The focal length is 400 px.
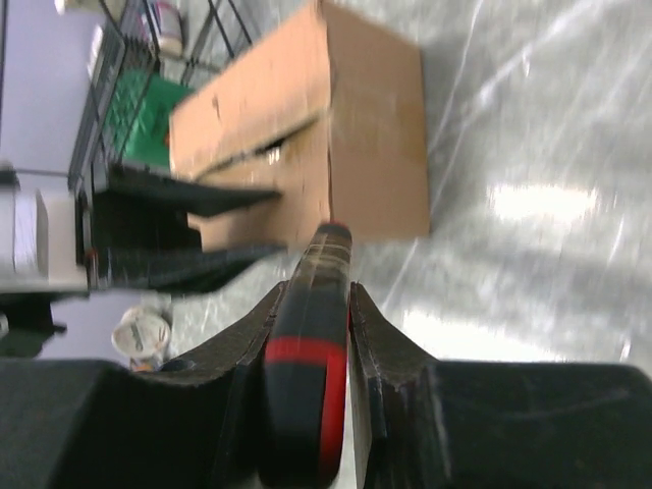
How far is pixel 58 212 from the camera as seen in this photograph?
24.3cm

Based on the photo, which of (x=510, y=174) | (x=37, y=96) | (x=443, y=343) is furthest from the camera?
(x=37, y=96)

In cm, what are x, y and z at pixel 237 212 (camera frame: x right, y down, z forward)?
(-8.2, -2.6, 34.4)

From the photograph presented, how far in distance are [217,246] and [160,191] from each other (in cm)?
10.4

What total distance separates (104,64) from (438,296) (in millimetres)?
690

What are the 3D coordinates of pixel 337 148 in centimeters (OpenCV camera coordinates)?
(0.2, -6.0, 25.6)

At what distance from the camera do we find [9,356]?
0.31 metres

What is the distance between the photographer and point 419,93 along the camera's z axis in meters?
0.32

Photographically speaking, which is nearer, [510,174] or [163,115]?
[510,174]

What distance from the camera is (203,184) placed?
0.947 ft

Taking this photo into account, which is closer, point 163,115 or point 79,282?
point 79,282

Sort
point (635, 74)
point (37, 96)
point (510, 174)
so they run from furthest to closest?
point (37, 96)
point (510, 174)
point (635, 74)

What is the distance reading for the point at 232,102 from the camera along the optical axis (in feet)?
1.12

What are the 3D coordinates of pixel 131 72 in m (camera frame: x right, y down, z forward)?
(-0.248, -0.208, 0.488)

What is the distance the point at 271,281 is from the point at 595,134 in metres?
0.36

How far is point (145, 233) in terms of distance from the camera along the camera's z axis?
0.28 meters

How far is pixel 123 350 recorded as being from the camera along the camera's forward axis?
27.90 inches

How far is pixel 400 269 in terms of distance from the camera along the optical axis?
34.2 centimetres

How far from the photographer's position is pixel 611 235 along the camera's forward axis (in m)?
0.23

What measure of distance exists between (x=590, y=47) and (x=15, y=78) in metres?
0.87

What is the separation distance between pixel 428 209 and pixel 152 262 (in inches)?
8.06

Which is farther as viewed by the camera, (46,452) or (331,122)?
(331,122)

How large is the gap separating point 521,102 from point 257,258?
21.3 centimetres
